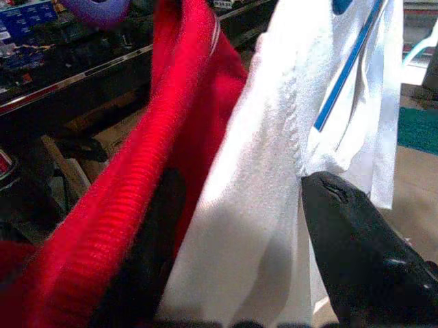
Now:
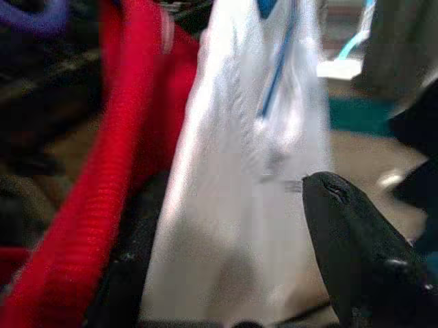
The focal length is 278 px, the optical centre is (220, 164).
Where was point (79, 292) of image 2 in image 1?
on the gripper
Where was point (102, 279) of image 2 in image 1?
on the gripper
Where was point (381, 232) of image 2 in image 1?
on the gripper
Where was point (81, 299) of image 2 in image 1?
on the gripper
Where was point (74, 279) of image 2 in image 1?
on the gripper
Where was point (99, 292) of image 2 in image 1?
on the gripper
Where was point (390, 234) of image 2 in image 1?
on the gripper
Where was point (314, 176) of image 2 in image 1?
on the gripper
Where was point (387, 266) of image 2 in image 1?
on the gripper
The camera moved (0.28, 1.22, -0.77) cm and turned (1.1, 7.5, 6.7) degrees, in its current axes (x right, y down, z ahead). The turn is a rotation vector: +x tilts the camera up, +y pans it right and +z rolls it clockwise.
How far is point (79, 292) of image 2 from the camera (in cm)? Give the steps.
Same point in image 1: it moves with the camera, so can't triangulate
Estimated depth ~ 5.7 cm
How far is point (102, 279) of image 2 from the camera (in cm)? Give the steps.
Same point in image 1: it moves with the camera, so can't triangulate
Estimated depth ~ 5.8 cm
